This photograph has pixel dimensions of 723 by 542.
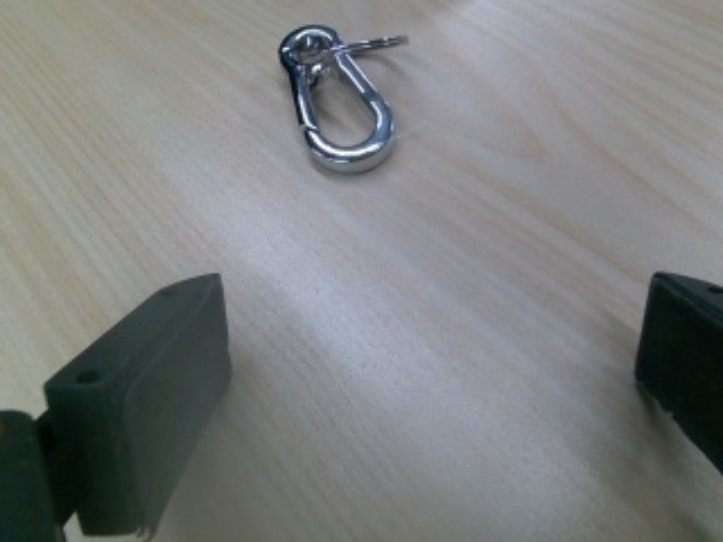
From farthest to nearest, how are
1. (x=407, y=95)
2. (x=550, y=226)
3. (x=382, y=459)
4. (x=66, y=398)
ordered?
(x=407, y=95)
(x=550, y=226)
(x=382, y=459)
(x=66, y=398)

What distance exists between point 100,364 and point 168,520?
1.77 inches

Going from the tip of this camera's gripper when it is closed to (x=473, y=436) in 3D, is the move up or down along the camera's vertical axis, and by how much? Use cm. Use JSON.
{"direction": "down", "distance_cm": 2.6}

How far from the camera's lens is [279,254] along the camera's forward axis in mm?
117

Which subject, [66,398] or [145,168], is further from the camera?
[145,168]

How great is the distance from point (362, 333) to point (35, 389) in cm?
6.9

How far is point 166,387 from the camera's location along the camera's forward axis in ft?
0.226

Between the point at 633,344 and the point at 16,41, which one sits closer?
the point at 633,344

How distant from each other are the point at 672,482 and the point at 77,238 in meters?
0.139

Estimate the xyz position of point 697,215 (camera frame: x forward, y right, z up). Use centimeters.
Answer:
(11.6, 8.3, 1.4)

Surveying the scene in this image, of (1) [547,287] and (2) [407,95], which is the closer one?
(1) [547,287]

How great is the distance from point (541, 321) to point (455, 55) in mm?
88

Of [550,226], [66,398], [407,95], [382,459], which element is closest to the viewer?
[66,398]

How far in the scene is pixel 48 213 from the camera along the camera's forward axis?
125 mm

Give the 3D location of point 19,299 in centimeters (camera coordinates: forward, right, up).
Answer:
(11.4, -7.7, -0.6)

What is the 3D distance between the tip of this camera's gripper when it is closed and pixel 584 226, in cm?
4.2

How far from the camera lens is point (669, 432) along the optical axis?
0.303 feet

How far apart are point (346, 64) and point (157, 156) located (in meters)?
0.057

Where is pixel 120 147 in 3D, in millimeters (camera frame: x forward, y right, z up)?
(135, -64, 33)

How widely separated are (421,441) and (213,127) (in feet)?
0.323

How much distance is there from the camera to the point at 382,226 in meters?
0.119

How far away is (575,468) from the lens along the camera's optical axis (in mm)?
91

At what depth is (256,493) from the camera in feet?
0.302

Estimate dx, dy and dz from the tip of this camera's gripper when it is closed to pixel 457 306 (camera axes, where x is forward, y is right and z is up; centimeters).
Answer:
(-0.4, 0.6, -0.1)

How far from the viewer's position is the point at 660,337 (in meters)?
0.080

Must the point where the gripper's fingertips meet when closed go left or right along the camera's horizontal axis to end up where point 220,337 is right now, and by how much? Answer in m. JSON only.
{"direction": "left", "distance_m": 0.040}

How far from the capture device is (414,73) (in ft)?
0.471
